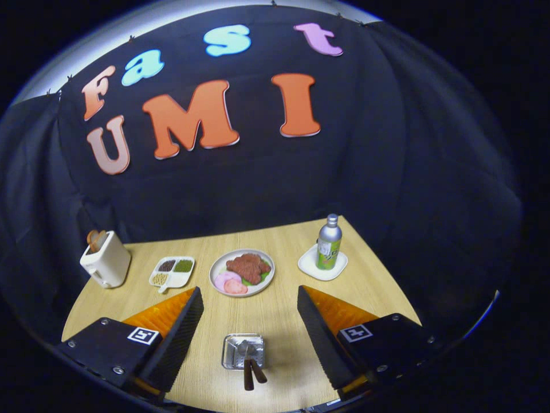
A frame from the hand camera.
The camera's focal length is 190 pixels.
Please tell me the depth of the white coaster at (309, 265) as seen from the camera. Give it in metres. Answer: 0.55 m.
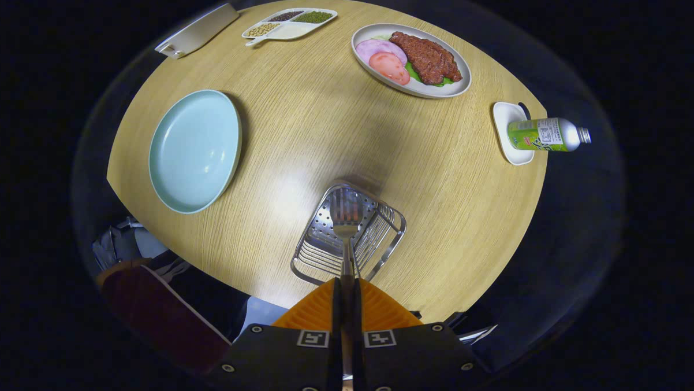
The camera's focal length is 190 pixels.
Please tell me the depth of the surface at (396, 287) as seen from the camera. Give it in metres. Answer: 0.28 m.
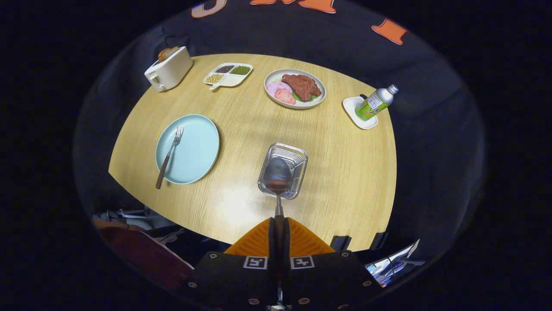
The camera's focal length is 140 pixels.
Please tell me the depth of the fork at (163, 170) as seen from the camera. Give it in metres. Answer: 0.27 m.
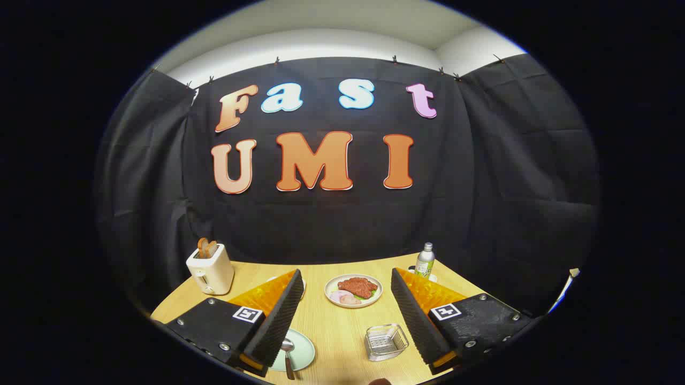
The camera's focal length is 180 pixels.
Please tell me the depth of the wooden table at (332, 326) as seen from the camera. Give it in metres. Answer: 0.36 m.
